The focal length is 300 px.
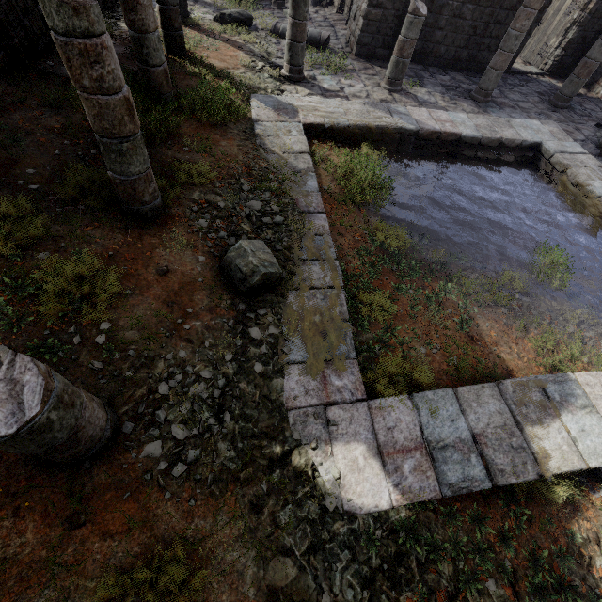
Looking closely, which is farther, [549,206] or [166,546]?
[549,206]

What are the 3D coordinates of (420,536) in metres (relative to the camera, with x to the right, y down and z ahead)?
(1.35, 2.65, 3.39)

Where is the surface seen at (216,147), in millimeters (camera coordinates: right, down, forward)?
(-1844, -3369, 6594)

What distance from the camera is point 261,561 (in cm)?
302

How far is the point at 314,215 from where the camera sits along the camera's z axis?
6.16 meters

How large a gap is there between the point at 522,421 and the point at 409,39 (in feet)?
35.6

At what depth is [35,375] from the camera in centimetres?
208

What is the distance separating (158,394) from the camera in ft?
11.7

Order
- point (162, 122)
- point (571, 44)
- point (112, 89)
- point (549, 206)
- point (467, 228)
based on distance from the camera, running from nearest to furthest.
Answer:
point (112, 89)
point (162, 122)
point (467, 228)
point (549, 206)
point (571, 44)

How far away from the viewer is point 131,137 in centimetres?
387

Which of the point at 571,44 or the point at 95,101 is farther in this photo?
the point at 571,44

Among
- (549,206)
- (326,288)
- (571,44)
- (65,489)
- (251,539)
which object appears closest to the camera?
(65,489)

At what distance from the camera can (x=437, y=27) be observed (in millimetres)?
11398

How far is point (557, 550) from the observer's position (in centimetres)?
354

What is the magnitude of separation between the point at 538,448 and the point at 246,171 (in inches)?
268

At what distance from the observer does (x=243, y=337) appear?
168 inches

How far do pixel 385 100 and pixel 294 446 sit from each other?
1073 centimetres

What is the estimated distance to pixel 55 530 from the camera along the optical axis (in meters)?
2.68

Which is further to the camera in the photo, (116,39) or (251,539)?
(116,39)

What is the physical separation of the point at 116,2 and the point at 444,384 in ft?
54.9

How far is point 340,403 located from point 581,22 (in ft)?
59.1

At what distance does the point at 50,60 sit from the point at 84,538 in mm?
8832

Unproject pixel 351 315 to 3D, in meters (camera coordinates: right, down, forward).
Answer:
(0.85, 0.25, 5.06)
